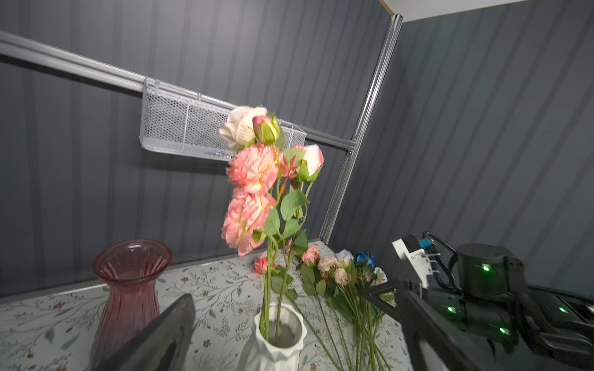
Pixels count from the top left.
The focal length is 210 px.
deeper of point (369, 291) and point (221, 317):
Point (221, 317).
estimated depth of point (155, 175):
532 mm.
point (285, 61) depth (from camera):
622 mm.
